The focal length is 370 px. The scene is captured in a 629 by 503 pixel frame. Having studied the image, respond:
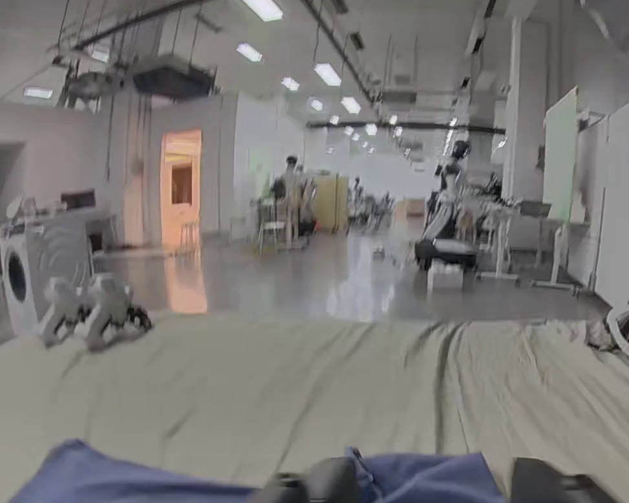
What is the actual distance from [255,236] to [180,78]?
337.1cm

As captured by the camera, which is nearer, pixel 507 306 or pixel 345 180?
pixel 507 306

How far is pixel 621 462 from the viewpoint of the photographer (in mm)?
304

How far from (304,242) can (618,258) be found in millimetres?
4837

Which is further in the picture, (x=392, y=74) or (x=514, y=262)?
(x=392, y=74)

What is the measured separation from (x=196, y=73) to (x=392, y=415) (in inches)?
299.07

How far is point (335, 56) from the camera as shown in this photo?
6948mm

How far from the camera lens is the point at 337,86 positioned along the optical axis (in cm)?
743.0

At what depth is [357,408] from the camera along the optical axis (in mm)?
551

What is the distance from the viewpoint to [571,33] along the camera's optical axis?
456.2 cm

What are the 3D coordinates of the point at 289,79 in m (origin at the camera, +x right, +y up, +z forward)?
(-0.718, 3.646, 7.561)

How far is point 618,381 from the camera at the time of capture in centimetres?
49.7

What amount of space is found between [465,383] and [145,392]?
23.84 inches

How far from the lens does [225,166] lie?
7.196m

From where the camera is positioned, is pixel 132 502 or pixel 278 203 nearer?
pixel 132 502

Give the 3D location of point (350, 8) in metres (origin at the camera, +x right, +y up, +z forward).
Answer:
(0.307, 4.601, 6.164)

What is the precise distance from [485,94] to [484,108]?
306 millimetres

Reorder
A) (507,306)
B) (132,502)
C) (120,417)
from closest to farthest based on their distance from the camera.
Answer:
(132,502), (120,417), (507,306)

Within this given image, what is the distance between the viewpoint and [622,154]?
7.366 ft

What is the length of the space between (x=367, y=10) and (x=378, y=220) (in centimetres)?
410.5

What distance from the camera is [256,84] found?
24.930ft

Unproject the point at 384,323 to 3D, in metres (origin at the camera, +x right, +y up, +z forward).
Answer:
(0.183, -0.189, 0.947)

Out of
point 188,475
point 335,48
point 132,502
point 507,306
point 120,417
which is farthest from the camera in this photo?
point 335,48
